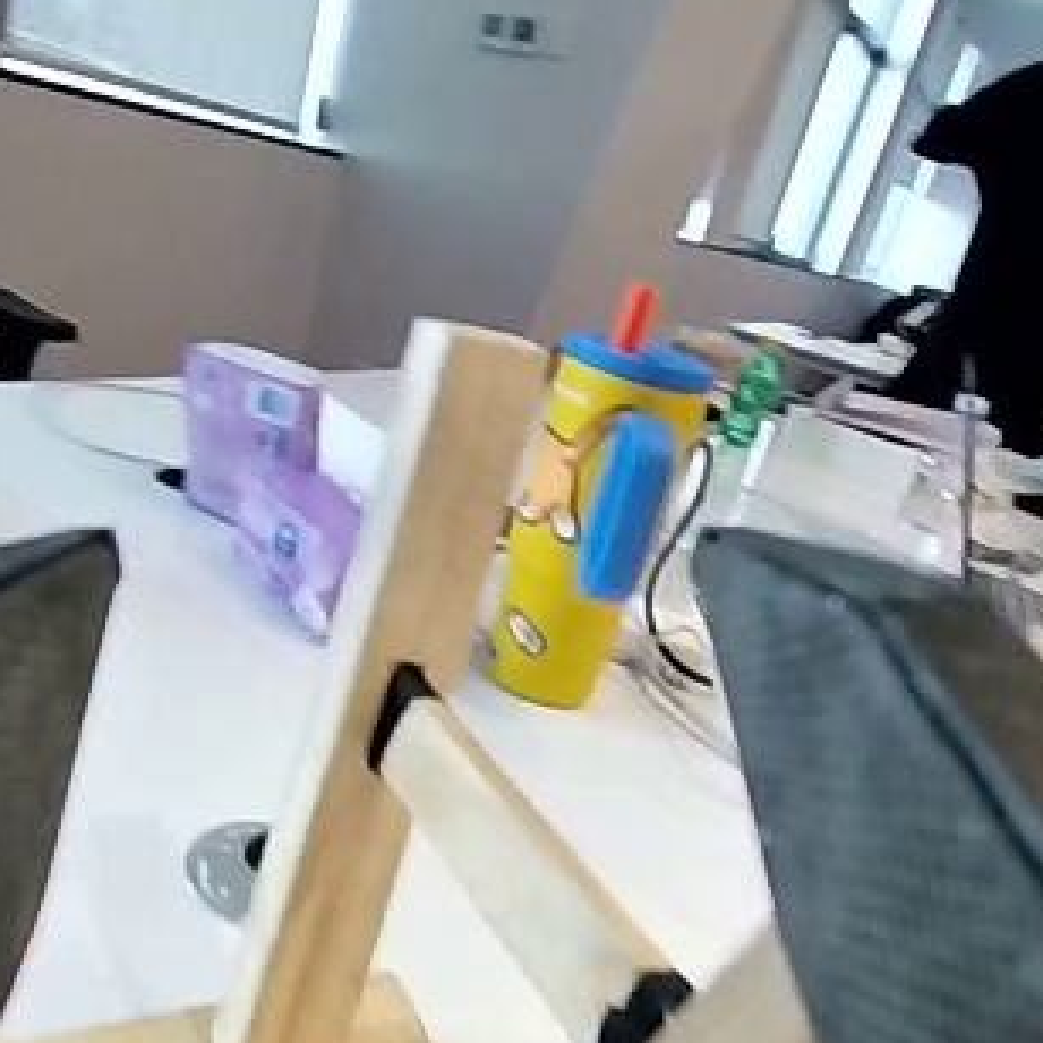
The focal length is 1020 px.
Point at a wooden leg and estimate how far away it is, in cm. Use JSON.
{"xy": [470, 399], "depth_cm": 21.5}
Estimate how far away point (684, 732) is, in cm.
60.3
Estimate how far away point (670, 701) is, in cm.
63.4
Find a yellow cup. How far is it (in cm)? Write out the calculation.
Position in the image: (626, 409)
Endpoints: (539, 702), (643, 350)
Apparent span = sqrt((643 - 539)^2 + (702 - 350)^2) = 367 px
Physical span: about 20.5 cm
Distance from the camera = focal length * physical span / apparent span = 1020 * 20.5 / 367 = 57.0 cm
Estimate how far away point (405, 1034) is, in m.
0.311
